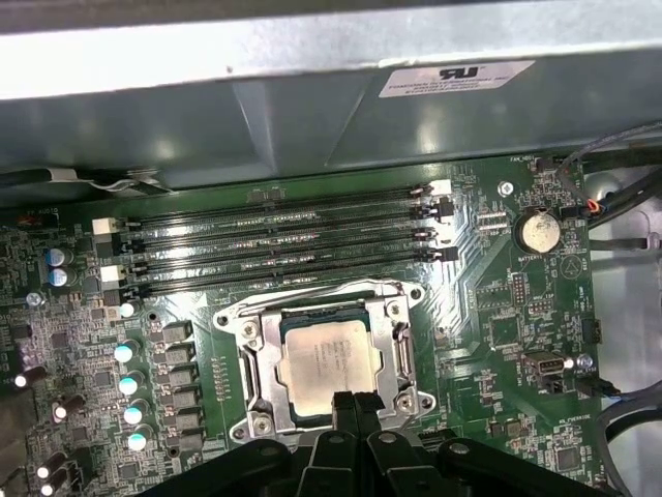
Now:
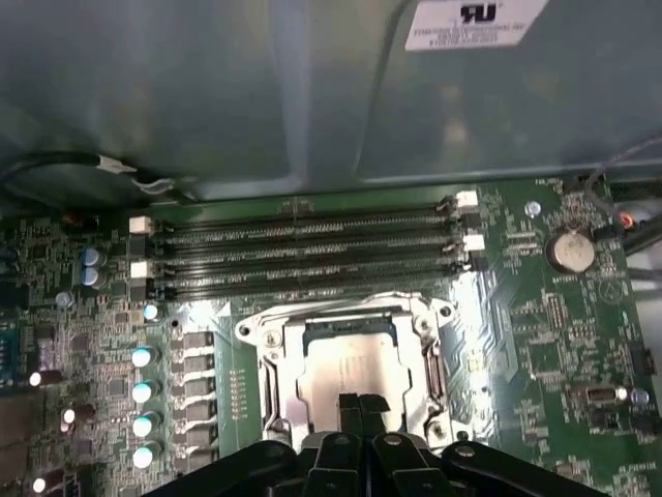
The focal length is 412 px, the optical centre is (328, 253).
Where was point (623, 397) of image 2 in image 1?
[569, 366]
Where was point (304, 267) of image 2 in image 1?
[278, 255]
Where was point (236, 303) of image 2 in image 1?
[212, 294]
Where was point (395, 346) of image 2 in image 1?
[368, 331]
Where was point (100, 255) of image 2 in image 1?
[66, 253]
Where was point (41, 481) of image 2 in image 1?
[45, 470]
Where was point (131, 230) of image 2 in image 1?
[96, 232]
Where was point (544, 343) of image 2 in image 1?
[506, 318]
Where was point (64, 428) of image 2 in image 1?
[57, 420]
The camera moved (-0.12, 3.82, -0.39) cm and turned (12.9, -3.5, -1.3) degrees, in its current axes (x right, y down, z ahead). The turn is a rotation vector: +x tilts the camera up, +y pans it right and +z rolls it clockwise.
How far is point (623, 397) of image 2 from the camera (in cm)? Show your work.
Same point in image 1: (569, 366)
Lens distortion: small
Corrected for the turn = (569, 366) rotated by (-12.9, 3.5, 1.3) degrees = (626, 489)
Disparity in y = 489 − 397 = 92 px
Pixels from centre = 489 − 253 = 236 px
Depth = (focal length × move down − pixels from centre × move ahead) ÷ disparity = (412 × 3.82 − 236 × (-0.39)) ÷ 92 = (1573.84 − (-92.04)) ÷ 92 = 1665.88 ÷ 92 = 18.1 cm
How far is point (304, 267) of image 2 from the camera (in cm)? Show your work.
Same point in image 1: (278, 255)
Lens distortion: small
Corrected for the turn = (278, 255) rotated by (-12.9, 3.5, 1.3) degrees = (301, 348)
Disparity in y = 348 − 267 = 81 px
Pixels from centre = 348 − 253 = 95 px
Depth = (focal length × move down − pixels from centre × move ahead) ÷ disparity = (412 × 3.82 − 95 × (-0.39)) ÷ 81 = (1573.84 − (-37.05)) ÷ 81 = 1610.89 ÷ 81 = 19.9 cm
